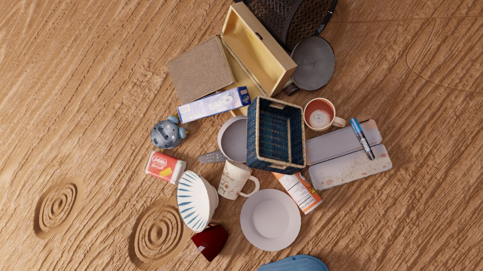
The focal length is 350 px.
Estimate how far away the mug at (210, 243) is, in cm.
100.2
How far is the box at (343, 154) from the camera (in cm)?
95.2
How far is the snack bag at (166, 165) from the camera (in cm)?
107.4
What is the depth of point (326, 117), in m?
0.90
